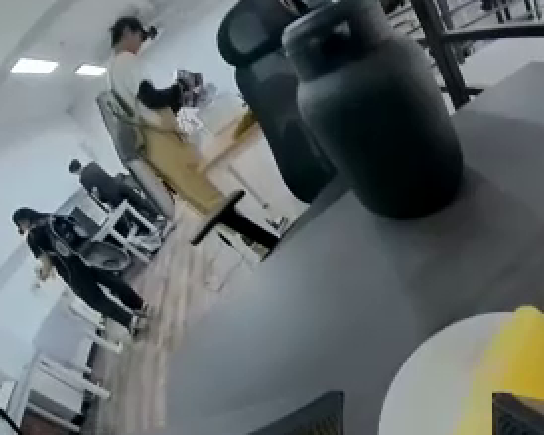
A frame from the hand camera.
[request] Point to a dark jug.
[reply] 372,102
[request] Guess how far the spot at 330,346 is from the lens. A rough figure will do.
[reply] Around 26 centimeters
